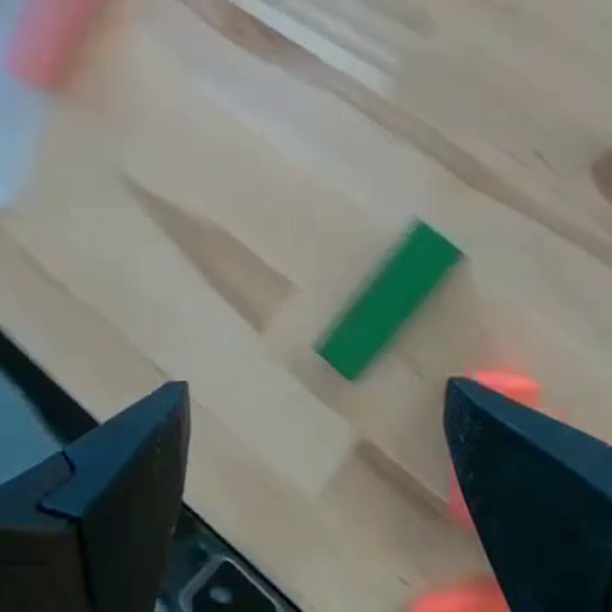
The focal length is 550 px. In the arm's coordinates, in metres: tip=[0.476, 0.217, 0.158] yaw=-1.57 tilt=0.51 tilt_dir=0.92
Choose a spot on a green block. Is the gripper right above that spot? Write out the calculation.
Green block: at (417, 266)
Going straight down, the gripper lands at: (434, 328)
Offset right in the image ≈ -0.006 m
Offset up in the image ≈ 0.028 m
Image right, in the arm's axes = (cos(yaw), sin(yaw)) = (cos(-1.57), sin(-1.57)) = (0.001, -1.000)
Image up, in the arm's axes = (-sin(yaw), cos(yaw)) = (1.000, 0.001)
Move = offset right × image right + offset up × image up = -0.006 × (0.001, -1.000) + 0.028 × (1.000, 0.001) = (0.028, 0.006) m
Goal = tip + move = (0.476, 0.217) + (0.028, 0.006) = (0.504, 0.223) m
Length of the move = √(0.028² + 0.006²) = 0.029 m
Lined up (within 0.02 m)? 0.029 ≥ 0.02, so no
